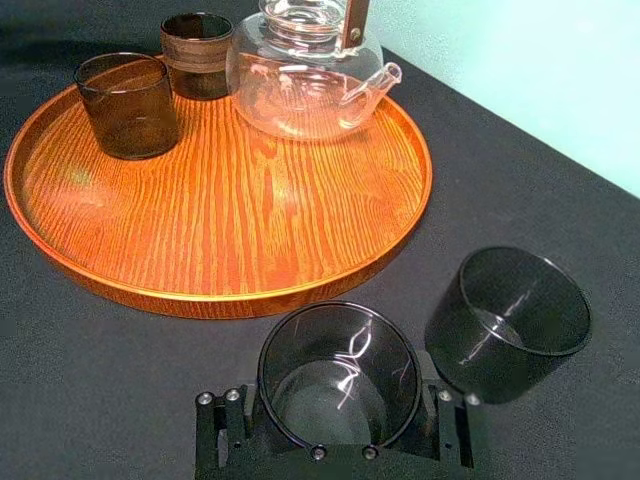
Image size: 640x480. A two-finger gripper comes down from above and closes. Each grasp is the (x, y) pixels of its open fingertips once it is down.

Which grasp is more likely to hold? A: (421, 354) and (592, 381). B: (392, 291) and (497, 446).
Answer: A

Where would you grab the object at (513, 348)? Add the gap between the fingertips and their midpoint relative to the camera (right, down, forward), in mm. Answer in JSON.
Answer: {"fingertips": [[432, 277], [577, 384]], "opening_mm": 87, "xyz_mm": [95, 43, 210]}

